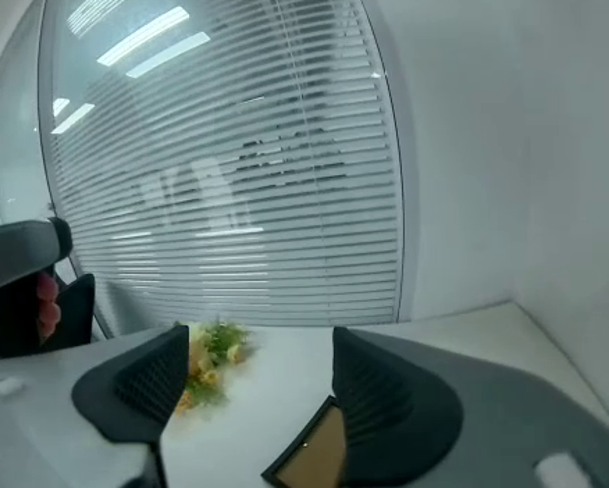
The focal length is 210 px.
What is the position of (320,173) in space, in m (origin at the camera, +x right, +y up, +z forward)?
(0.035, 0.141, 0.410)

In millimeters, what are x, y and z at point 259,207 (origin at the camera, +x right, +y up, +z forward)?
(-96, 77, 436)

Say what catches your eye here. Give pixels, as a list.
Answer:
- white table [230,467]

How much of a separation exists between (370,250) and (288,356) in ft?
0.906

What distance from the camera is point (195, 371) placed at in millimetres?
325

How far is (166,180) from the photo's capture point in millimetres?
417

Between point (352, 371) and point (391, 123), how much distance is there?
0.420m

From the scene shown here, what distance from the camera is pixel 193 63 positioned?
1.050 feet

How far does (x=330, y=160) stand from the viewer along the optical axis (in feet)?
1.317

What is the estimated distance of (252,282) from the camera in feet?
1.635

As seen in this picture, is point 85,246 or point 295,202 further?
point 85,246

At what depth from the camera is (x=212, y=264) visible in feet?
1.602

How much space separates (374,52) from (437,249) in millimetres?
407

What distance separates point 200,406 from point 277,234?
372 mm

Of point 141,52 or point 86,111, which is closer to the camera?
point 141,52

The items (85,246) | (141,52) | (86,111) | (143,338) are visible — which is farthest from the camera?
(85,246)

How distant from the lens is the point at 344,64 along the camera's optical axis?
1.092ft

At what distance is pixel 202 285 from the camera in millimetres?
513
